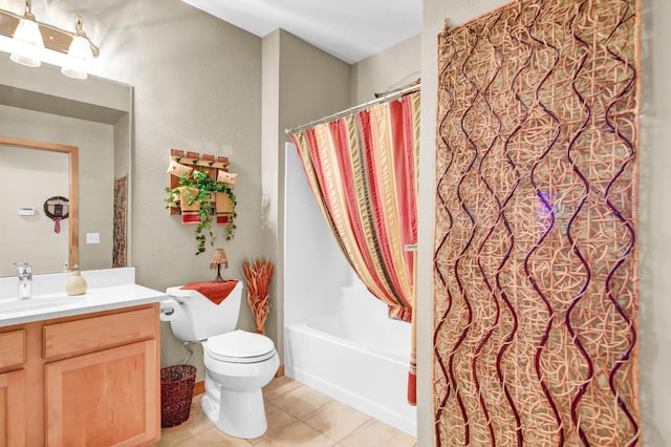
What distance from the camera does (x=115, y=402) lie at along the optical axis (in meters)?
1.68

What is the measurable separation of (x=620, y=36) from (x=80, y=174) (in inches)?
98.8

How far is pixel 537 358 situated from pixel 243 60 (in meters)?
2.70

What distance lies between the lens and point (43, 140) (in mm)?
1940

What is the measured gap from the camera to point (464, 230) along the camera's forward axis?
4.68 feet

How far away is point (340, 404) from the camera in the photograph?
2.38 m

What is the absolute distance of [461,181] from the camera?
4.67 feet

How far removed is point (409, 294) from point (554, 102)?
1.37 metres

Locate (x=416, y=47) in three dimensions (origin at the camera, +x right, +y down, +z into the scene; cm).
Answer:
(64, -139, 286)

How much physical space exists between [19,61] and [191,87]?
2.98 feet

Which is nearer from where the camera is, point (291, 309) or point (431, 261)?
point (431, 261)

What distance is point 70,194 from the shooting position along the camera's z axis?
6.64 feet

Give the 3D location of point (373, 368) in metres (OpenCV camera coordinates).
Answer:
(0.23, 0.89, 2.21)

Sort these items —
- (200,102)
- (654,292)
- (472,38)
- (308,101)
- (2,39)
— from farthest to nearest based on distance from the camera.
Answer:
1. (308,101)
2. (200,102)
3. (2,39)
4. (472,38)
5. (654,292)

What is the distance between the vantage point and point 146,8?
2.30 m

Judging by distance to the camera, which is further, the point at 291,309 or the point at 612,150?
the point at 291,309

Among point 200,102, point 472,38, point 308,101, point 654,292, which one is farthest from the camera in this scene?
point 308,101

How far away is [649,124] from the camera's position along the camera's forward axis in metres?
1.05

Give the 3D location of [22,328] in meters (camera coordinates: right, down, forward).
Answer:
(-1.25, 0.42, 1.45)

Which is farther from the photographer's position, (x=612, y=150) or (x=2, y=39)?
(x=2, y=39)

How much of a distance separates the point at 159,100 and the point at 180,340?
1572 millimetres

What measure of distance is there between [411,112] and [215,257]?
5.17 ft

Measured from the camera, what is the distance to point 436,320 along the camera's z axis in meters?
1.51
